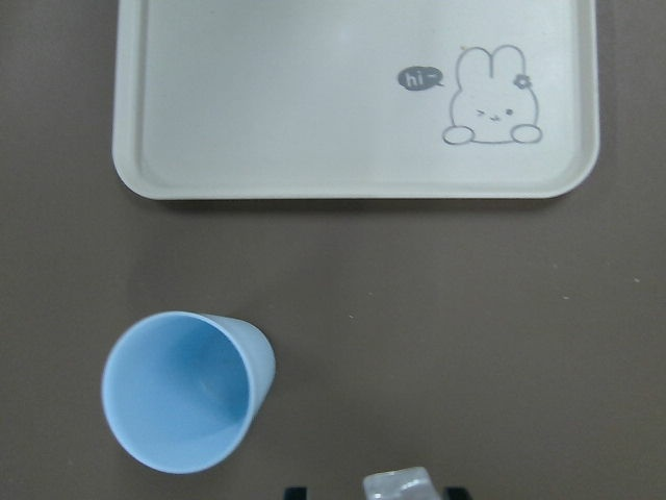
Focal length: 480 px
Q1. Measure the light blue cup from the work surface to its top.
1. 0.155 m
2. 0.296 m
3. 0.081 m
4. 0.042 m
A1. 3

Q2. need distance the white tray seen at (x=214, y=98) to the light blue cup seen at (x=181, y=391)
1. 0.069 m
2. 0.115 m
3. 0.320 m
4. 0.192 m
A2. 4

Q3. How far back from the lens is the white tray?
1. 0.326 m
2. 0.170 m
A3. 1

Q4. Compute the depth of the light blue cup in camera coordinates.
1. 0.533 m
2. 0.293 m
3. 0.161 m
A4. 2

